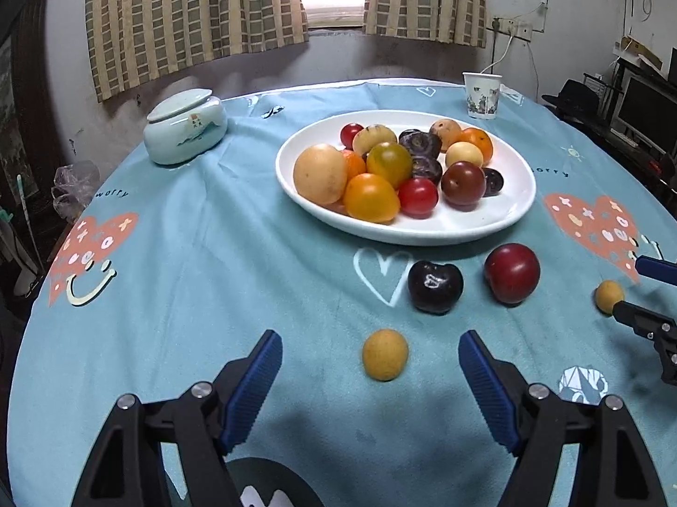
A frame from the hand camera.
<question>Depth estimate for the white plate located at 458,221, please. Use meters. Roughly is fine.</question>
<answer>0.23 meters</answer>
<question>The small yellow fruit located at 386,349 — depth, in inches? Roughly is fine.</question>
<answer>6 inches</answer>
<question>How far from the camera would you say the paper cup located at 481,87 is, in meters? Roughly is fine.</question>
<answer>0.40 meters</answer>
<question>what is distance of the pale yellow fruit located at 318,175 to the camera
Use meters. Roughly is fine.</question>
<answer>0.20 meters</answer>
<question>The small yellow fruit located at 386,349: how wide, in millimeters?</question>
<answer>24 millimeters</answer>
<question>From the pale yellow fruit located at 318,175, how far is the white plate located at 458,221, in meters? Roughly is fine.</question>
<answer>0.12 meters</answer>
